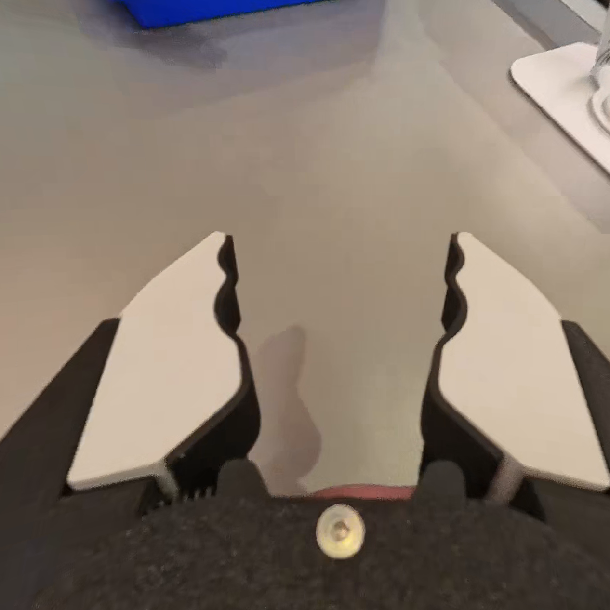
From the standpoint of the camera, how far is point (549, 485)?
0.191 ft

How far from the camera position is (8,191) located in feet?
0.763

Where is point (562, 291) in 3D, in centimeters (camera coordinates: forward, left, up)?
(25.8, -18.5, 1.1)

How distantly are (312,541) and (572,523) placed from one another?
36 millimetres

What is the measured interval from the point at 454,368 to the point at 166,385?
0.181 feet

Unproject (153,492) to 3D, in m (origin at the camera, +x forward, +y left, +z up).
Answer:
(0.066, 0.022, -0.028)

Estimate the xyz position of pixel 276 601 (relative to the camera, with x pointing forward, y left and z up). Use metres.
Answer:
(0.048, 0.003, -0.033)

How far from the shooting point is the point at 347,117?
29.4 cm

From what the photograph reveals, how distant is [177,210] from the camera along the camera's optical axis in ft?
0.795

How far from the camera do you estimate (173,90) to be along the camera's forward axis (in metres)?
0.279

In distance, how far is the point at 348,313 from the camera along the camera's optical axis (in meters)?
0.231

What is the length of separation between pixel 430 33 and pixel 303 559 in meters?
0.456

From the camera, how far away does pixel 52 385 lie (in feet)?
0.263

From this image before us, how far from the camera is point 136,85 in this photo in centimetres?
27.6

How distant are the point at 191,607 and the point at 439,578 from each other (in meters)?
0.028

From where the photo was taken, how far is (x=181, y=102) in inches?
10.85
